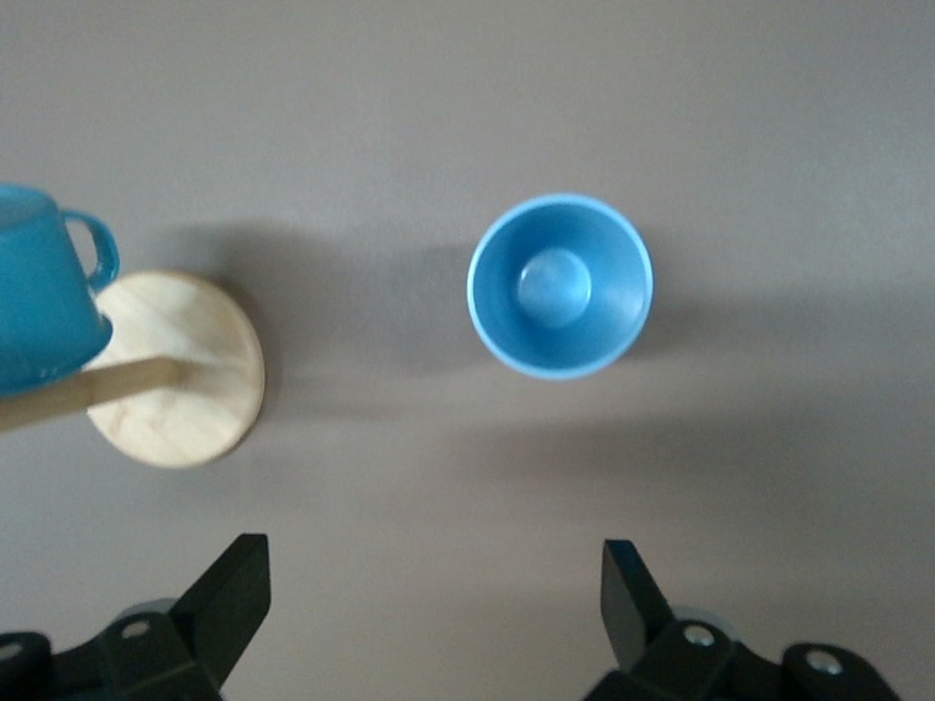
Query: How far forward of the tool tip is the mug stand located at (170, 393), along the tool axis? Answer in a sentence.
Result: The gripper's remaining advance to be level with the mug stand is 8.1 inches.
Query: whats the distance to the blue cup located at (560, 276) from the gripper fingers
Answer in a sentence.
Result: Measured from the fingertips, the blue cup located at (560, 276) is 8.6 inches away.
Query: Is the mug stand leftward or rightward of the gripper? Answer in a sentence.
Result: To bring the tool in line with the mug stand, nudge it left.
